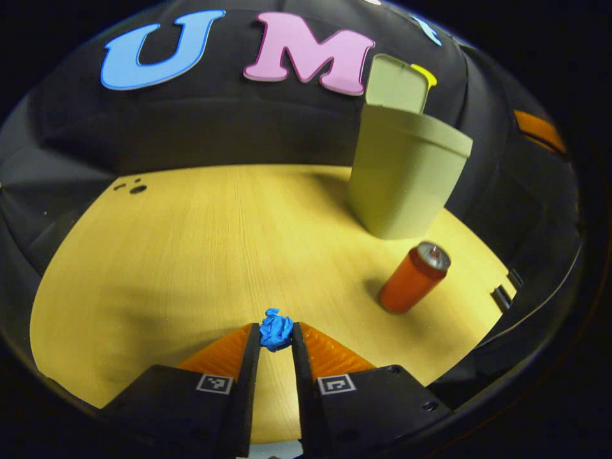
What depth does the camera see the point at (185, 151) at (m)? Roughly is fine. Estimated at 0.45 m.
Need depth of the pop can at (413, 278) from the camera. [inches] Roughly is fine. About 8 in.
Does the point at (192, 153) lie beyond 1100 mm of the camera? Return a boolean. false
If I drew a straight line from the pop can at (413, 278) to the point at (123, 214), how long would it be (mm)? Somewhere around 525 mm.
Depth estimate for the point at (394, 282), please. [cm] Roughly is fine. Roughly 24 cm.
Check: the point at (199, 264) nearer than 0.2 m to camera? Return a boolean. false
